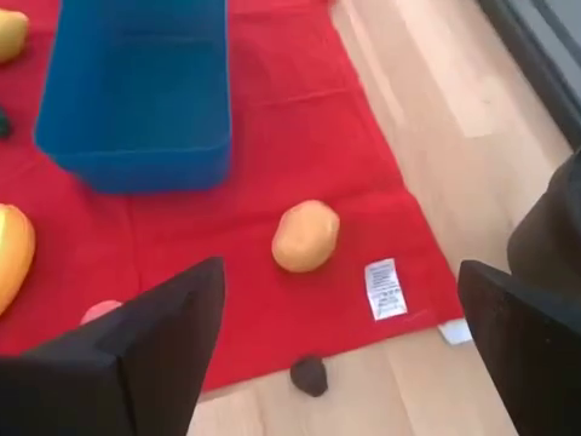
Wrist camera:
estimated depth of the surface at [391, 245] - 306 millimetres
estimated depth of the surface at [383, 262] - 291 millimetres
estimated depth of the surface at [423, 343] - 277 millimetres
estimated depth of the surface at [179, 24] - 378 millimetres
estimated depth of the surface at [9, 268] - 258 millimetres
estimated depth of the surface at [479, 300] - 93 millimetres
